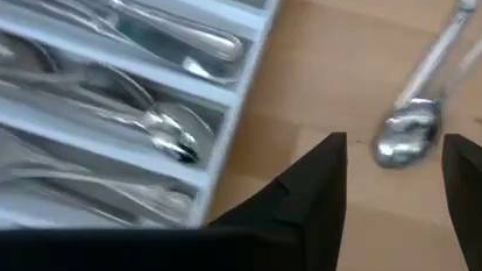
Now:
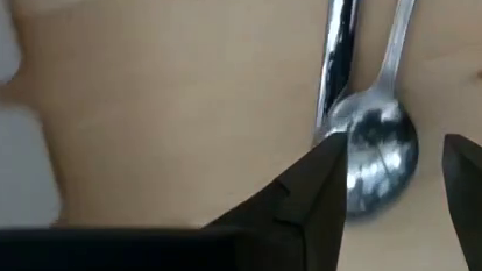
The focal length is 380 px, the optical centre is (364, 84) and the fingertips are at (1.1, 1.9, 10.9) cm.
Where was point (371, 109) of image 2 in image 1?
[417, 116]
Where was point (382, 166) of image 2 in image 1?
[407, 148]
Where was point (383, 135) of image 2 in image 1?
[417, 130]
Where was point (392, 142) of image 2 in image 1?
[420, 137]
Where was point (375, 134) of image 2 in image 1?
[413, 128]
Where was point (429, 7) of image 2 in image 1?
[467, 80]
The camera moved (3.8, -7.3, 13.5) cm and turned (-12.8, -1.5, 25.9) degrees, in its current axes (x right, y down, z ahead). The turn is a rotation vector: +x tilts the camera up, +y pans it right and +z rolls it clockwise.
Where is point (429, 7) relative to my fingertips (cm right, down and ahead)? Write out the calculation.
Same point in image 1: (467, 80)
Lens distortion: small
With the camera's turn undone = (467, 80) rotated by (12.8, 1.5, -25.9) degrees = (450, -54)
Shift in y = -54 - 7 = -61 px
Pixels from centre = -54 - 84 = -138 px
Depth = (focal length · move down - pixels from centre · move ahead) / shift = (380 · (-7.3) - (-138) · 13.5) / (-61) = (-2774 - (-1863)) / (-61) = -911 / (-61) = 14.9 cm
Right of the camera = (x - centre x) · depth / focal length = (429 - 364) · 14.9 / 380 = 2.5 cm
Down from the camera = (y - centre y) · depth / focal length = (7 - 84) · 14.9 / 380 = -3.0 cm
From the fingertips = (right, down, depth) - fingertips = (2.5, -3.0, 14.9) - (1.1, 1.9, 10.9) = (1.4, -4.9, 4.0) cm
If I closed now, would that point be between the fingertips? no
